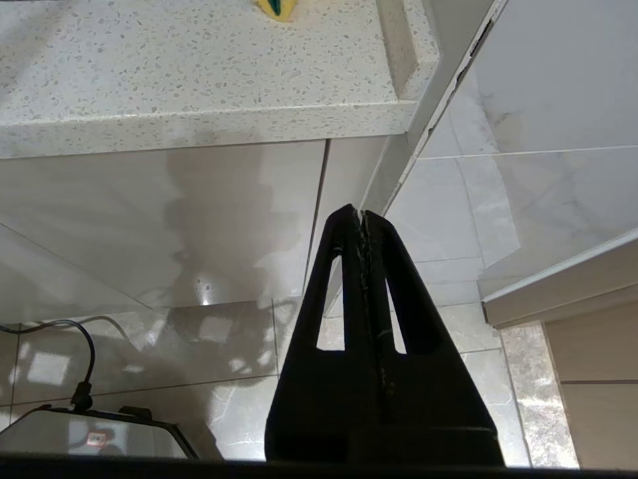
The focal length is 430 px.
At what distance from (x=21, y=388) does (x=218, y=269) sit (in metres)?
0.706

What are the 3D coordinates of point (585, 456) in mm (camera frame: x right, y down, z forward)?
(616, 501, 974)

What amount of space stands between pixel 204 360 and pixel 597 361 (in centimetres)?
88.3

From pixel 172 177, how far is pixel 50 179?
10.1cm

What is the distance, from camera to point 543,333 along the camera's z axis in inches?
41.28

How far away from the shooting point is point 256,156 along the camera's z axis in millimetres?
377

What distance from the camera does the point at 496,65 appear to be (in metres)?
0.250

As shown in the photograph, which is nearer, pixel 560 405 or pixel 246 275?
pixel 246 275

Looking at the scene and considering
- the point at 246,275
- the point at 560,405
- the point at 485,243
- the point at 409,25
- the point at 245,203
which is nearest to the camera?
the point at 409,25

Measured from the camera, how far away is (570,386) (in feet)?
3.222

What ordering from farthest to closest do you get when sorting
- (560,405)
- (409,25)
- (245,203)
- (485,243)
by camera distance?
(560,405) → (485,243) → (245,203) → (409,25)

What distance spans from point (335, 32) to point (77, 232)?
1.265ft

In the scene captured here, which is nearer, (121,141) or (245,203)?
(121,141)

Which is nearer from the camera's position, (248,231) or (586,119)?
(586,119)

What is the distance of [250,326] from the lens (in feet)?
3.490

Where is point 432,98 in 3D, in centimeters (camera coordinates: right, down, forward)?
(7.4, -9.2, 28.1)

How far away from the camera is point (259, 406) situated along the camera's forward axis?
1.034 m

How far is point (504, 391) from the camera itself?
1.020 metres

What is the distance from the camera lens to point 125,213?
0.472m

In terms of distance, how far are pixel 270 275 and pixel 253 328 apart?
29.4 centimetres

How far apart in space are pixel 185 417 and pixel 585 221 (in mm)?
942

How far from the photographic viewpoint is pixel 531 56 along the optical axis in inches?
9.82

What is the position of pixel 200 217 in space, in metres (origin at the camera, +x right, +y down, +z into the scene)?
(-0.141, -0.025, 0.506)
